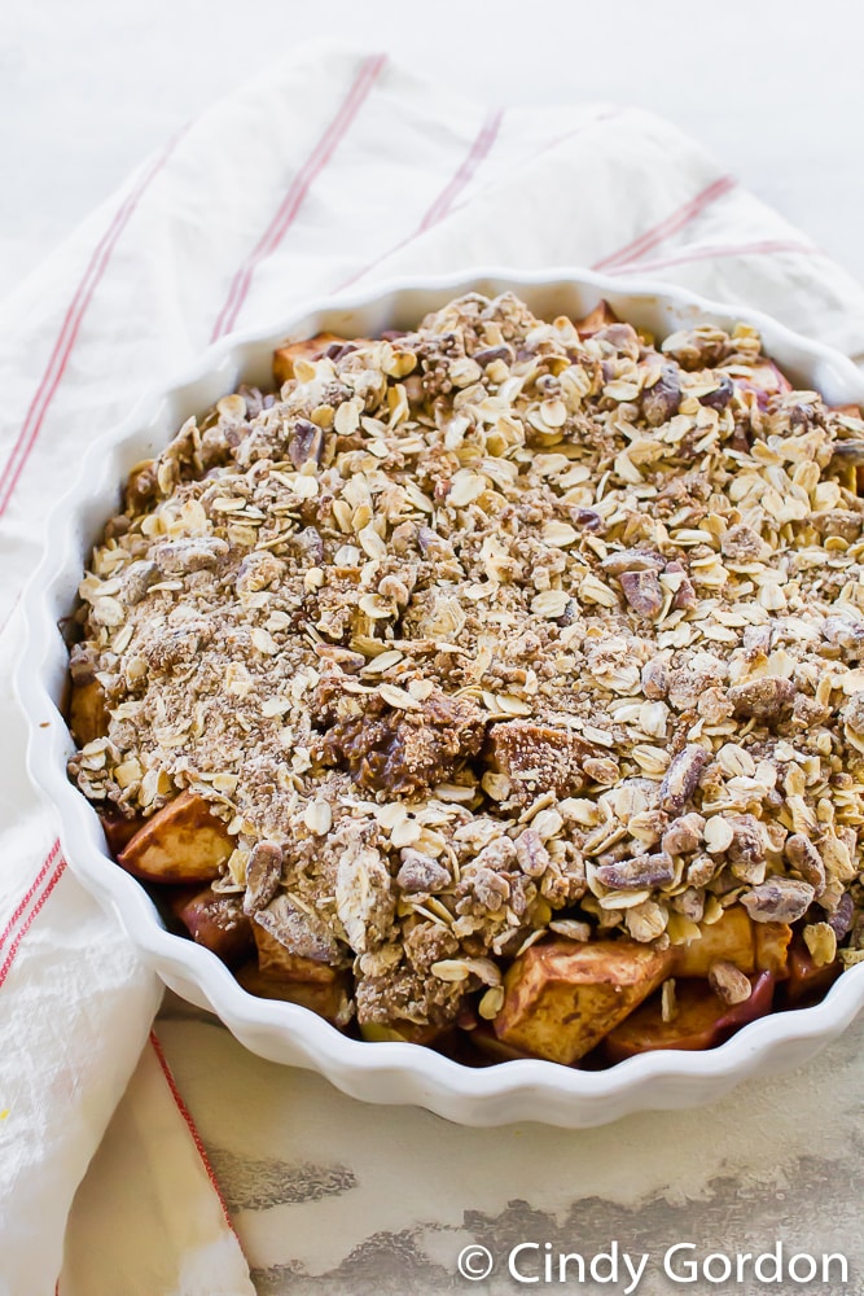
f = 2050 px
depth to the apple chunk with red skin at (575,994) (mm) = 426
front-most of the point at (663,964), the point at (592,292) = point at (663,964)
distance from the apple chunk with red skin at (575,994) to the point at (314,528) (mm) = 135
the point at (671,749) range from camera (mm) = 455
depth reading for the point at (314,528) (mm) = 494
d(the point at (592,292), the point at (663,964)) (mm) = 208
